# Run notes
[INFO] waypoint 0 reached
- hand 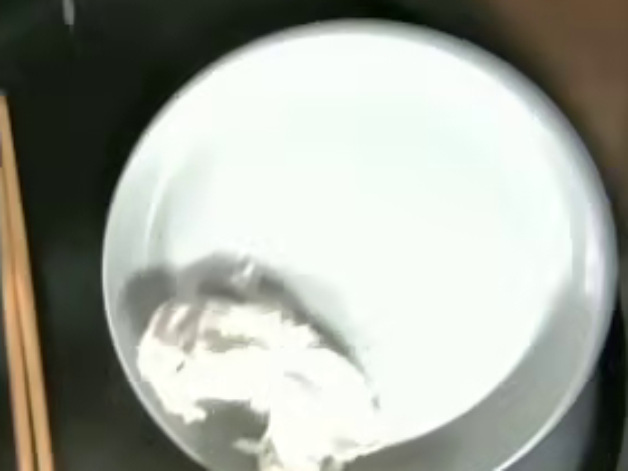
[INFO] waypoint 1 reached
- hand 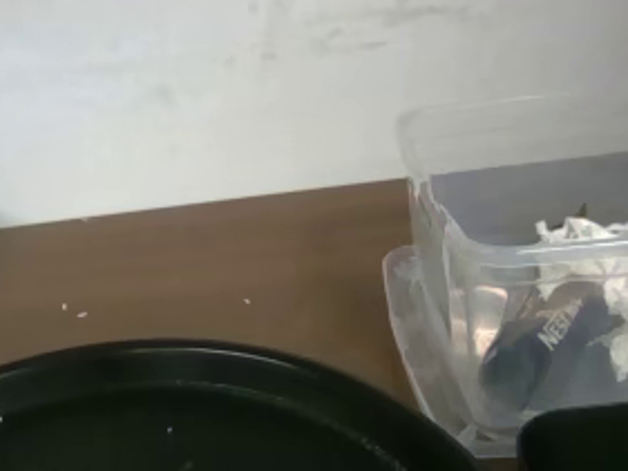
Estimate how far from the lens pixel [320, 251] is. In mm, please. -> 527
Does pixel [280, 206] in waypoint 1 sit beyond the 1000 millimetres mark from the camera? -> Nope.
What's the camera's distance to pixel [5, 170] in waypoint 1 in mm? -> 598
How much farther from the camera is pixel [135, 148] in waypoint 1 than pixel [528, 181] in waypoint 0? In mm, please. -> 316
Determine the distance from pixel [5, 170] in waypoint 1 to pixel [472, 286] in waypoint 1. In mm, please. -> 449
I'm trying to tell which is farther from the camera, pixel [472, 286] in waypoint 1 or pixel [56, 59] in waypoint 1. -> pixel [56, 59] in waypoint 1
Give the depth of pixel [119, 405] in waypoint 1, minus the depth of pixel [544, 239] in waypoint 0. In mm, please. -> 86
